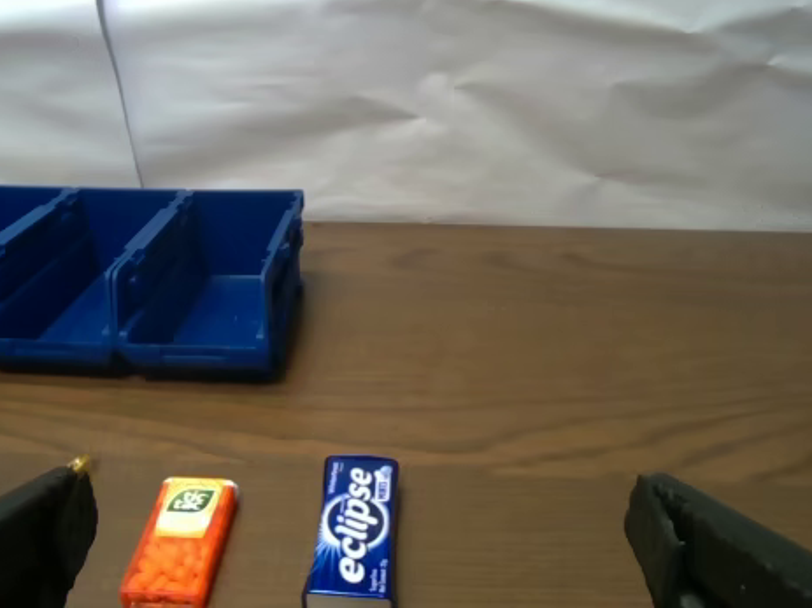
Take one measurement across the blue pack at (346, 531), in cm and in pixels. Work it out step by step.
True span ~ 3.4 cm
Opposite edges: (317, 531), (394, 532)
Span in pixels = sqrt((394 - 317)**2 + (532 - 531)**2) = 77 px
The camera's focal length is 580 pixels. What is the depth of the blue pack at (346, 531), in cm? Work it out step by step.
Distance = focal length * true span / span in pixels = 580 * 3.4 / 77 = 25.6 cm
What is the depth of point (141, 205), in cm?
48.8
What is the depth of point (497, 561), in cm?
27.4
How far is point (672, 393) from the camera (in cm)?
38.2
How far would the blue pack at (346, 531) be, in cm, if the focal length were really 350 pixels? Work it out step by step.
Distance = focal length * true span / span in pixels = 350 * 3.4 / 77 = 15.5 cm
